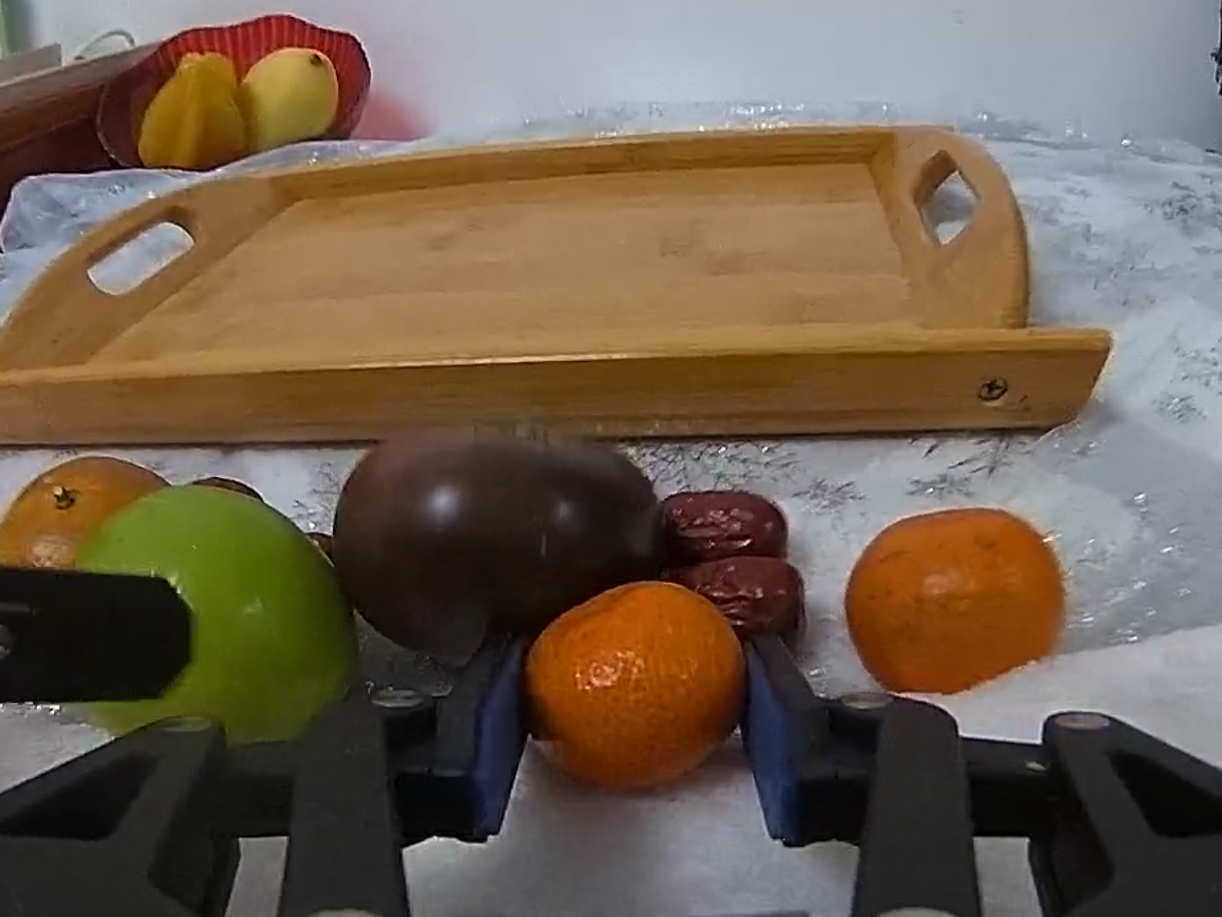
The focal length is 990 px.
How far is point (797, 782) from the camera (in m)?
0.093
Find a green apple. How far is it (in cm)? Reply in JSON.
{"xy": [249, 603], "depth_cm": 16.3}
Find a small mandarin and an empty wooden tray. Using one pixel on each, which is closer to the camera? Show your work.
Small mandarin: pixel (634, 674), depth ≈ 12.7 cm
Empty wooden tray: pixel (513, 393), depth ≈ 25.8 cm
Comparison: 12.7 < 25.8
Closer: small mandarin
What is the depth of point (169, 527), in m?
0.168
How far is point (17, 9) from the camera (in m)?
0.827
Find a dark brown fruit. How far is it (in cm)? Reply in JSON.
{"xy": [502, 531], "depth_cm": 16.6}
